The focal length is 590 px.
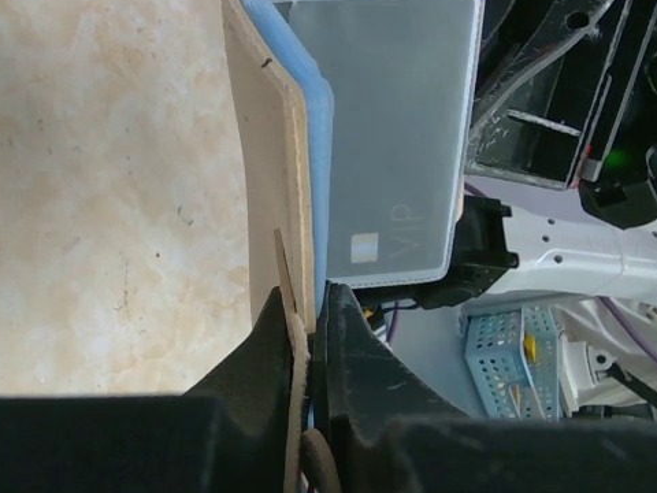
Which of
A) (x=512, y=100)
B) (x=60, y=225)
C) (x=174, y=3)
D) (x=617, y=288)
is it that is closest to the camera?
(x=512, y=100)

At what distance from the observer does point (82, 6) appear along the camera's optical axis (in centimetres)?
33.6

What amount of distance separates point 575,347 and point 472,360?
2.270 ft

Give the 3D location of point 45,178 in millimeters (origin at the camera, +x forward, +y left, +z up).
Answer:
(294, 143, 34)

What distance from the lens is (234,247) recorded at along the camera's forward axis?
42.8cm

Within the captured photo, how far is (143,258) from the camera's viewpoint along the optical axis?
0.34m

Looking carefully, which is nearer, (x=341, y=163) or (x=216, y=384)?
(x=216, y=384)

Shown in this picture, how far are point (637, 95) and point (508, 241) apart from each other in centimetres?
19.0

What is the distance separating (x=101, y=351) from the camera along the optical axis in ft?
1.01

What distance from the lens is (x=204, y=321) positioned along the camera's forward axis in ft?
1.26

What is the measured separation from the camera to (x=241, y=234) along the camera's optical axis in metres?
0.44

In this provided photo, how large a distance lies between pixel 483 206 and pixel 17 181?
0.36m

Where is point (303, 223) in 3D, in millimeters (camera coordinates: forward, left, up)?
(111, 5, 4)

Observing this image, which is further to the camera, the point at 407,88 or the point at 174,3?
the point at 174,3

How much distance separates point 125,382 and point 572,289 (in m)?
0.38

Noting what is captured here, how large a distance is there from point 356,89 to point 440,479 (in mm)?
140

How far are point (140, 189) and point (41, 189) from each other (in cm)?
6.8

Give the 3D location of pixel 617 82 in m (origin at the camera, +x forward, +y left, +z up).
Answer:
(0.242, -0.119, 0.068)

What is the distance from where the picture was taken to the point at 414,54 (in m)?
0.17

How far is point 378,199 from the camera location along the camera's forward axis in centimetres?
19.1

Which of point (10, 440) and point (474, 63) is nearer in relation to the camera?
point (10, 440)

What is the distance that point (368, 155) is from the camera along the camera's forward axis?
180 millimetres

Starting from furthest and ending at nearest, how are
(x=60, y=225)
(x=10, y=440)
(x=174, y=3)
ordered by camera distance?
(x=174, y=3) > (x=60, y=225) > (x=10, y=440)
